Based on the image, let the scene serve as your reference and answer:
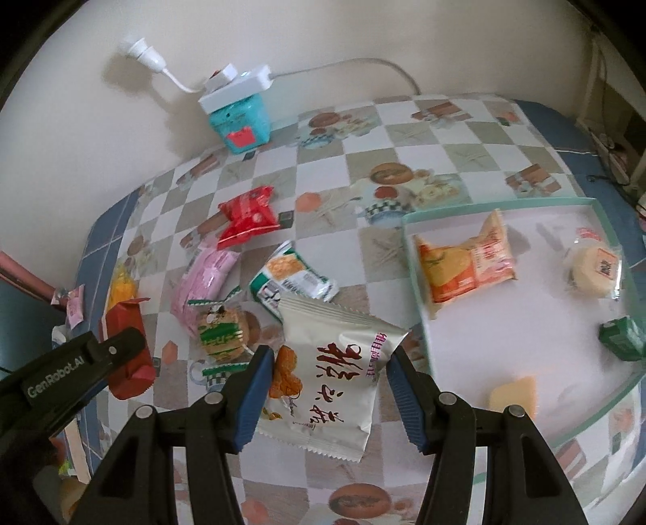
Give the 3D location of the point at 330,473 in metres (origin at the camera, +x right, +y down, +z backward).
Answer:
(0.002, 0.159, -0.165)

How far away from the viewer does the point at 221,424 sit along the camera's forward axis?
67 millimetres

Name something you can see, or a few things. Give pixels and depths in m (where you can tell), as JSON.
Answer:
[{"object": "white snack packet", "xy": [335, 372], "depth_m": 0.107}, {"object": "green-rimmed tray", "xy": [420, 319], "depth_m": 0.199}, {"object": "orange packet", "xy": [464, 267], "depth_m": 0.168}, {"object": "teal tin", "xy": [242, 123], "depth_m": 0.299}, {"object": "small green packet", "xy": [622, 337]}, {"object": "white power strip", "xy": [238, 87], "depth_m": 0.249}]

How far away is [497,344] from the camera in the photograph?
17.1 centimetres

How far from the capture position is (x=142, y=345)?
0.419 feet

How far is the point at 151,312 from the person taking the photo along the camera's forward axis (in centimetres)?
27.4

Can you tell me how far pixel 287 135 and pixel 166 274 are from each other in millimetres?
280

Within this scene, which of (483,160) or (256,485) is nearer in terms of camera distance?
(256,485)

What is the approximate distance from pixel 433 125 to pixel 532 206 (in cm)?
19.0

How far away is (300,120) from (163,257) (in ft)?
1.02

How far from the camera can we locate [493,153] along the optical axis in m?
0.24

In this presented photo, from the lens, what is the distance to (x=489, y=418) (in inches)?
2.56

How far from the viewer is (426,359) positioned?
0.19m

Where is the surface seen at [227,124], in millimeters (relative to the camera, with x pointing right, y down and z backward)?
(-150, -241, -293)

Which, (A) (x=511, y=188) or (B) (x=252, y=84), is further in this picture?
(B) (x=252, y=84)

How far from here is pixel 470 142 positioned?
26.1cm

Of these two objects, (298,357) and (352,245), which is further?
(352,245)

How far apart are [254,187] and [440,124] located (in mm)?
288
